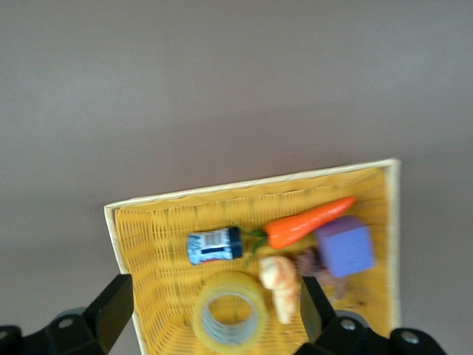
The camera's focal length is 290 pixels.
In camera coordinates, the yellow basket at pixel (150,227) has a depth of forty-four centimetres.
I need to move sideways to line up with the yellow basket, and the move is twelve centimetres left.
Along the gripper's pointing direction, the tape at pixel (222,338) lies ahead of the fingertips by twenty-five centimetres.
